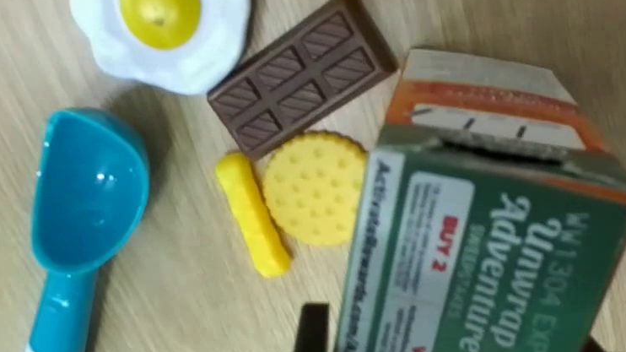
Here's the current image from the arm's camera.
[request] Nearer to camera: the blue scoop, or the toy fried egg?
[reply] toy fried egg
[request] I'm about to grab the chocolate bar. How wide is it in inches?
[reply] 1.2
[request] how long is the chocolate bar
In inches, please.
[reply] 2.6
[request] Give the 3D distance separating the chocolate bar @ column 328, row 58 and the blue scoop @ column 92, row 189. In inches, please.
[reply] 4.3
